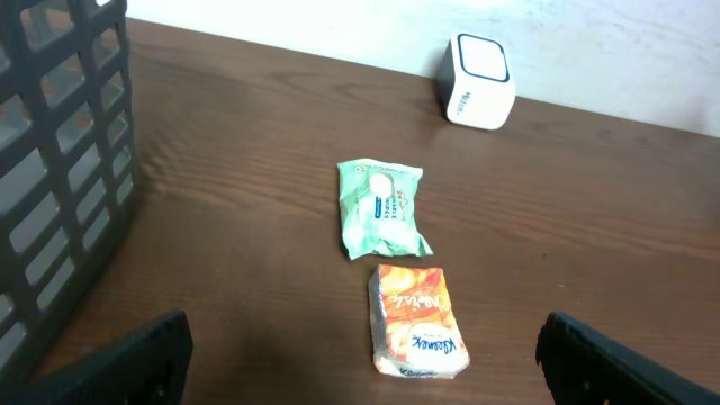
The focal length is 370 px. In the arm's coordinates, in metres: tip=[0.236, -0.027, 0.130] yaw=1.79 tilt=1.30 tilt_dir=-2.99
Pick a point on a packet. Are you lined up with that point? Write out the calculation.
Packet: pixel (378, 185)
Spot straight below the gripper: below the picture
Error right in the picture ~ 0.040 m
Error up in the picture ~ 0.198 m
Picture right, in the arm's axes = (cos(yaw), sin(yaw)) = (cos(1.79), sin(1.79)) = (-0.217, 0.976)
Picture up, in the arm's axes = (-sin(yaw), cos(yaw)) = (-0.976, -0.217)
Move = error right * picture right + error up * picture up = 0.040 * (-0.217, 0.976) + 0.198 * (-0.976, -0.217) = (-0.202, -0.004) m
New position = tip + move = (0.236, -0.027) + (-0.202, -0.004) = (0.034, -0.031) m
Length of the move = sqrt((-0.202)**2 + (-0.004)**2) = 0.202 m
Lined up (within 0.02 m)? 0.202 >= 0.02, so no
